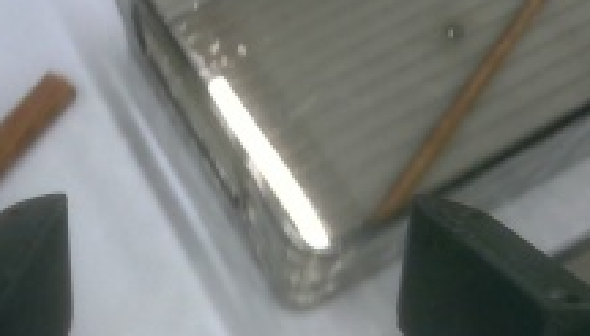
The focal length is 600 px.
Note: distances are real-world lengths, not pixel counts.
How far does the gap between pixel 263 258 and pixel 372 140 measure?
0.075 metres

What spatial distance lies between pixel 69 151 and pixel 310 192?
104mm

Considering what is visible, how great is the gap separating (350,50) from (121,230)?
0.129 metres

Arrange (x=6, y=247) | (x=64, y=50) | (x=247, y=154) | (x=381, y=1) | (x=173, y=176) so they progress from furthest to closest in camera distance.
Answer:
(x=381, y=1)
(x=64, y=50)
(x=173, y=176)
(x=247, y=154)
(x=6, y=247)

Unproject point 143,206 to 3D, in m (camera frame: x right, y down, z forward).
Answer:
(-0.062, 0.016, 0.238)

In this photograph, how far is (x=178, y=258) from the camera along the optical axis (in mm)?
230

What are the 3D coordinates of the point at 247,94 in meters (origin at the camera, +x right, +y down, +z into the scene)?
(-0.022, -0.032, 0.263)

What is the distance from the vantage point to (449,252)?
89mm

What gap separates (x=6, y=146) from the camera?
0.235 meters

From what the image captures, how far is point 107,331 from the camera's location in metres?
0.215

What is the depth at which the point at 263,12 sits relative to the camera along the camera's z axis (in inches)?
11.16

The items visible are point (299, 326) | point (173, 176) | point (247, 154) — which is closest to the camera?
point (247, 154)

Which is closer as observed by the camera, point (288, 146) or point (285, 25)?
point (288, 146)

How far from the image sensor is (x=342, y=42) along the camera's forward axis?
278 millimetres

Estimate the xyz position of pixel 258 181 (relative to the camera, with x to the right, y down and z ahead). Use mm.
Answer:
(-11, 4, 165)

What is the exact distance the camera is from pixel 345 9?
0.286 meters

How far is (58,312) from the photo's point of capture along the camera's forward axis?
0.081m

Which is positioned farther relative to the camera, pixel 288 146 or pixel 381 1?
pixel 381 1

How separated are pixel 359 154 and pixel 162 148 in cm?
8.2

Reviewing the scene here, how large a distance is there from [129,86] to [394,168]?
120 mm

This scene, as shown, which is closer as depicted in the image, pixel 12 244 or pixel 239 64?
pixel 12 244

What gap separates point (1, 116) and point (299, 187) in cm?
13.7

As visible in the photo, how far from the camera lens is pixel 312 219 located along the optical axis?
24.0 centimetres
